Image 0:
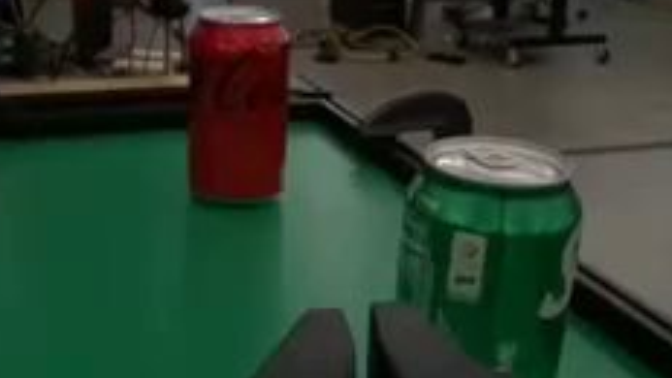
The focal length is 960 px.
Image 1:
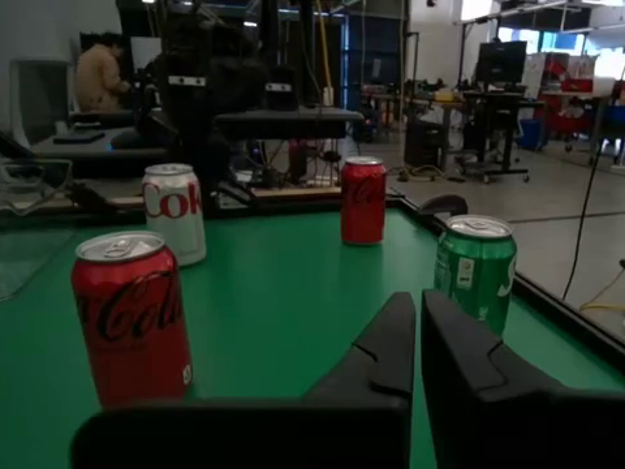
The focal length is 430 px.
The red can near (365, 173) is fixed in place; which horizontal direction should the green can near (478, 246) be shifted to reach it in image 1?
Left
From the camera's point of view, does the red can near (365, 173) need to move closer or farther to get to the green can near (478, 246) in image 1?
Closer
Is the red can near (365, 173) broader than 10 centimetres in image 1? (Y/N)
N
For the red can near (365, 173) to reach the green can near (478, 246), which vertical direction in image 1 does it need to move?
Down
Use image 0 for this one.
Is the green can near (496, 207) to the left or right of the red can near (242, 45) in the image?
Right
